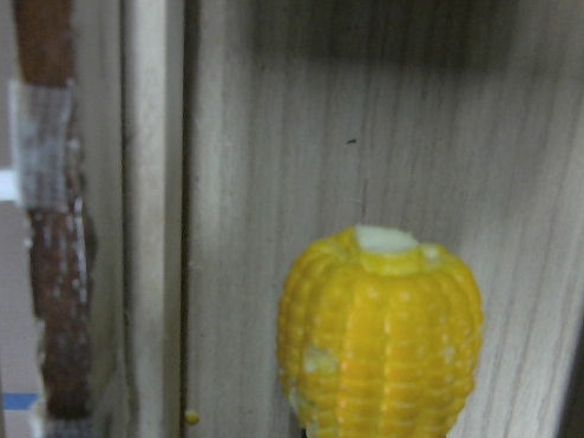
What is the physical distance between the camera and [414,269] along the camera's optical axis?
0.122 m

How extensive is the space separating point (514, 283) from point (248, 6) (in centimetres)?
12.5

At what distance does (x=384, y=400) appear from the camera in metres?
0.116

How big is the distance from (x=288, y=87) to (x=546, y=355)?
0.133m

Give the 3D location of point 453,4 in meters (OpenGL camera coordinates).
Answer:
(0.048, 0.064, -0.163)

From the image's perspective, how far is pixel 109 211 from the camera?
11.4 cm

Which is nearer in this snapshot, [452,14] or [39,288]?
[39,288]

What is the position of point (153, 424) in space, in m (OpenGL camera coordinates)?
(-0.036, -0.053, -0.142)

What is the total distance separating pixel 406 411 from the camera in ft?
0.381

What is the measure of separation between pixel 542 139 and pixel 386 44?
0.060 metres

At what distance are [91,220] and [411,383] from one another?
2.84 inches

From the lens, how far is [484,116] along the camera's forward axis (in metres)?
0.172

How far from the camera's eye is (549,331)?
19.2 centimetres

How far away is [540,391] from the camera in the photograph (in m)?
0.198

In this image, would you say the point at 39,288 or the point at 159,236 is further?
the point at 159,236

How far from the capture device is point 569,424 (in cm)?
20.2

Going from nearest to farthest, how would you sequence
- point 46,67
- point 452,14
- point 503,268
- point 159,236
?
point 46,67, point 159,236, point 452,14, point 503,268

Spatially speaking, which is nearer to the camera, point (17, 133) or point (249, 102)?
point (17, 133)

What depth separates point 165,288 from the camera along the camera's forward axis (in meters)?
0.135

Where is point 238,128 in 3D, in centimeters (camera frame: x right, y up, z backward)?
(-1.6, 2.7, -16.6)

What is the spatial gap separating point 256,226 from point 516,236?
0.288 ft

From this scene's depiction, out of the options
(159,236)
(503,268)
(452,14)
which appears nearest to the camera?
(159,236)

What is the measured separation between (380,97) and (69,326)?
0.362 ft
